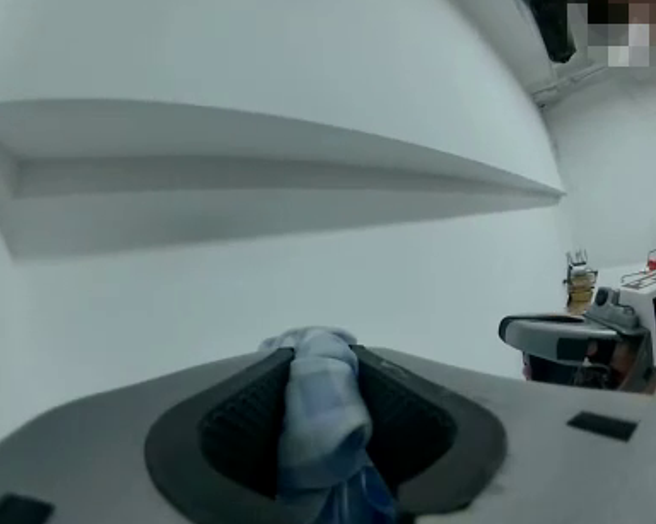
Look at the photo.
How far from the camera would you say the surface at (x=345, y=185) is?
58.2 cm
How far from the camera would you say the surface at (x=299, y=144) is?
41.5 cm
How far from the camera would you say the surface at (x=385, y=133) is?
43.8 cm
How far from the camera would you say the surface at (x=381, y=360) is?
10.4 cm
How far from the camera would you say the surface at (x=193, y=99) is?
24.0 cm
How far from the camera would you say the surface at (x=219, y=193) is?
41.2 cm
